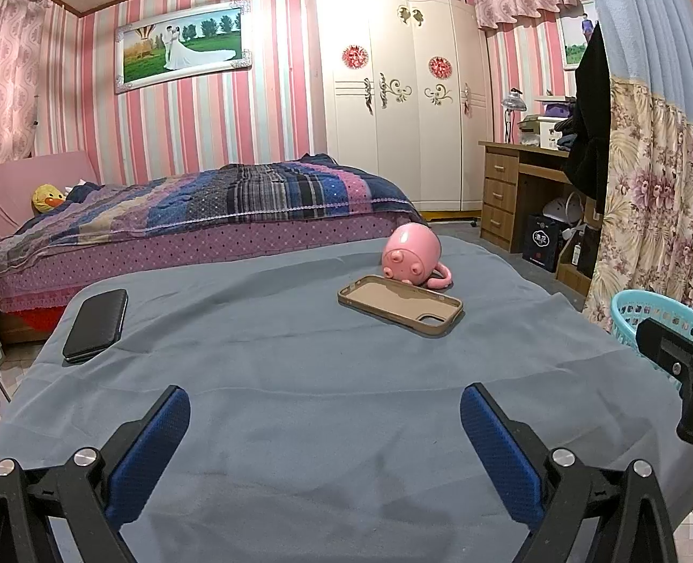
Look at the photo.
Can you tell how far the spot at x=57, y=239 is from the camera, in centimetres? 94.6 centimetres
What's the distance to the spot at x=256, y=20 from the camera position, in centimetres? 227.1 centimetres
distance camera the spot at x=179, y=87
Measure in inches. 93.0 inches
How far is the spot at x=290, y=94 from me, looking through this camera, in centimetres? 267.5 centimetres
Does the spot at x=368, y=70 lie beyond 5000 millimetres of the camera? no
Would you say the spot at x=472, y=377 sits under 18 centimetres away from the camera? no
